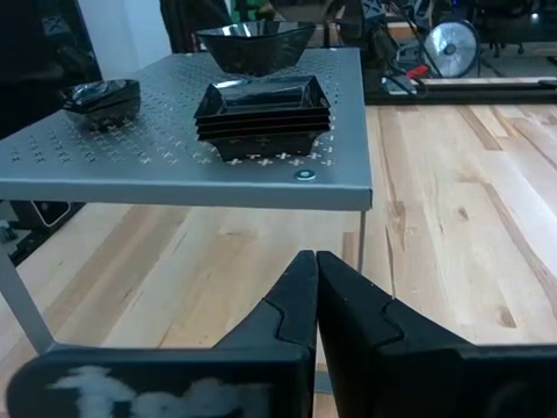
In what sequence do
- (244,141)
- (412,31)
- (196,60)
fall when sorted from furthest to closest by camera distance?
(412,31) → (196,60) → (244,141)

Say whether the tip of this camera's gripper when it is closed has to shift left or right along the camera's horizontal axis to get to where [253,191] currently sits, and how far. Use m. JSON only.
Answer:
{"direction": "left", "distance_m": 0.025}

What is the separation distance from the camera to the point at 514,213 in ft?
1.32

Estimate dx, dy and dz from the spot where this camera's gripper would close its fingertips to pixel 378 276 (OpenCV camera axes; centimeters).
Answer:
(7.7, 4.3, 23.1)

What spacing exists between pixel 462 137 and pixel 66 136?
1.772 feet

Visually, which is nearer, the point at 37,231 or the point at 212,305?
the point at 212,305

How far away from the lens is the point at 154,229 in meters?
0.42

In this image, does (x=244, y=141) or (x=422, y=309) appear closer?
(x=244, y=141)

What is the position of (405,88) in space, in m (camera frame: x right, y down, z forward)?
(0.249, -0.236, 0.733)

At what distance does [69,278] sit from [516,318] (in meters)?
0.40

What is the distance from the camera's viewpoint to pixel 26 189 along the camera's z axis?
0.20 metres

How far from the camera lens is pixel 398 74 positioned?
2.400ft

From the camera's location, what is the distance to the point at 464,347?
0.118 ft

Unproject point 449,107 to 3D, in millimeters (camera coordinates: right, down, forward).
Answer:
(316, -188, 686)

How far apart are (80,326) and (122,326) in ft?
0.12

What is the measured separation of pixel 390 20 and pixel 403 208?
1.326 feet

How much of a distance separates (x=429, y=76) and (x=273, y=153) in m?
0.72

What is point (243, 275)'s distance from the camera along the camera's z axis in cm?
35.3

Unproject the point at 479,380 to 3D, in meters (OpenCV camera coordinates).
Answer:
(0.019, 0.017, 0.036)

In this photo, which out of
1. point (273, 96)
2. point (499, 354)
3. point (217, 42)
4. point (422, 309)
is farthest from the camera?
point (217, 42)

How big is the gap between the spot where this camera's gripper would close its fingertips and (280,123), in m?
0.09

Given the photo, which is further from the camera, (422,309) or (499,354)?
(422,309)

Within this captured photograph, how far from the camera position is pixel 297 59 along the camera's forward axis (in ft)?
1.29

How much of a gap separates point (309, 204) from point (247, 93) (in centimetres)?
8.6

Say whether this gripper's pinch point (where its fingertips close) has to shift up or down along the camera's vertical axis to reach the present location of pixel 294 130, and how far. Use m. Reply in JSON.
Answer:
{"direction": "up", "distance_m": 0.055}

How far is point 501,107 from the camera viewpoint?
67.0 centimetres

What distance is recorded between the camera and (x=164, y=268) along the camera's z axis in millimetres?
369
